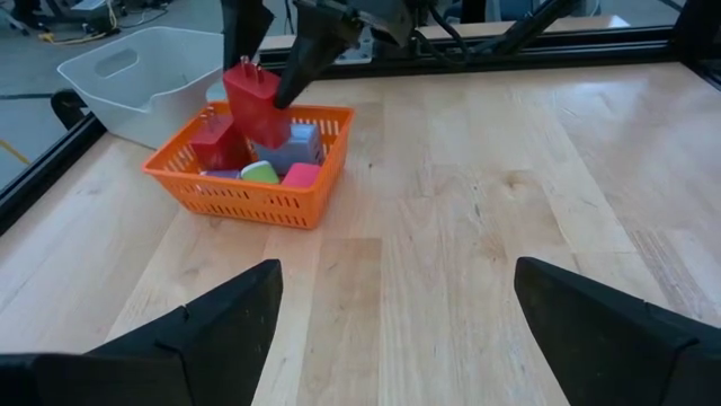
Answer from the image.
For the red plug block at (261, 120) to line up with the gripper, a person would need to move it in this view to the right.
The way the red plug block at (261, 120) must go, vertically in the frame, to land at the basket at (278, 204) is down.
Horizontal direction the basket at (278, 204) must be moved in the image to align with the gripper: right.
